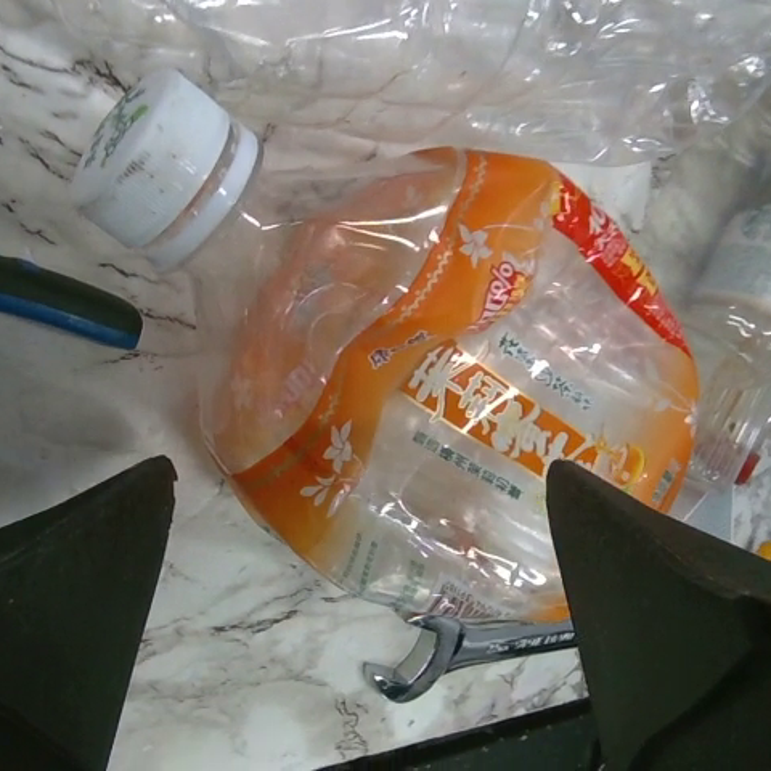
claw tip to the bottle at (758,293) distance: 224 mm
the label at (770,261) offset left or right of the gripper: Right: 178 mm
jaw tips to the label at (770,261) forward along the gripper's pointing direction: 143 mm
